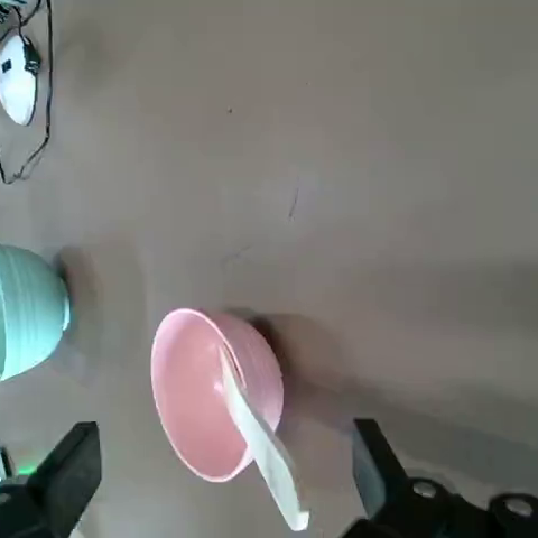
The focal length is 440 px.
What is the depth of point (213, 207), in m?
0.362
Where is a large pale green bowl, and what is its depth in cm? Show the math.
Position in the image: (21, 296)
Opposite edges: (16, 247), (30, 367)
Apparent size = sqrt((30 - 16)^2 + (367 - 247)^2) = 121 px
Real size ≈ 16.9 cm
Distance = focal length * real size / apparent size = 440 * 16.9 / 121 = 61.5 cm
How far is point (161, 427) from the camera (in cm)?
46.4
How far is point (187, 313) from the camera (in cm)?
30.0
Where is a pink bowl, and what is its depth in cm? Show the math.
Position in the image: (205, 439)
Opposite edges: (217, 314), (217, 481)
Apparent size = 481 - 314 = 167 px
Real size ≈ 11.2 cm
Distance = focal length * real size / apparent size = 440 * 11.2 / 167 = 29.5 cm
